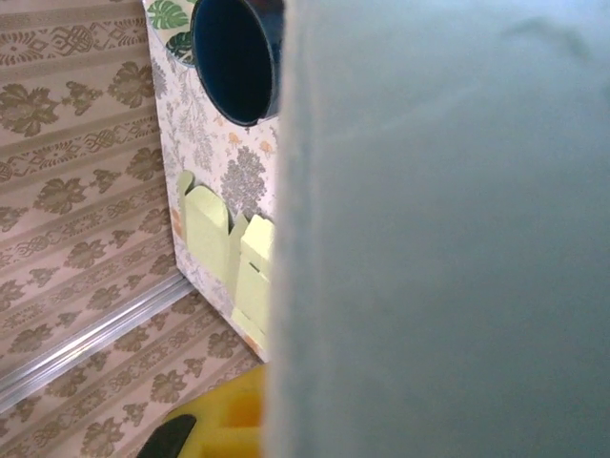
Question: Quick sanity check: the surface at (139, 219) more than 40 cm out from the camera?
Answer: Yes

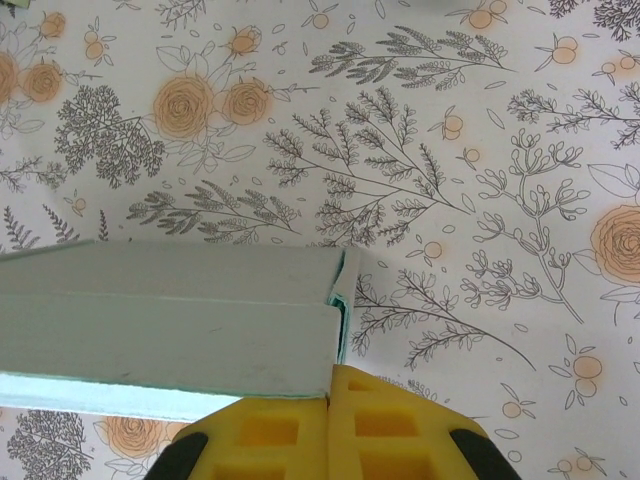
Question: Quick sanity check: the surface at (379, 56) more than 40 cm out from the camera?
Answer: No

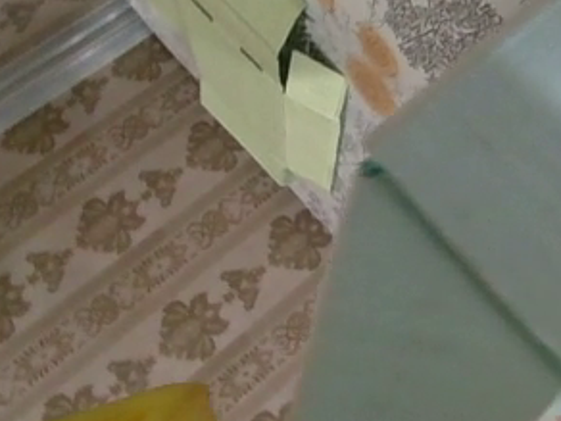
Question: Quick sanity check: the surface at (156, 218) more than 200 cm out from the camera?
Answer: No

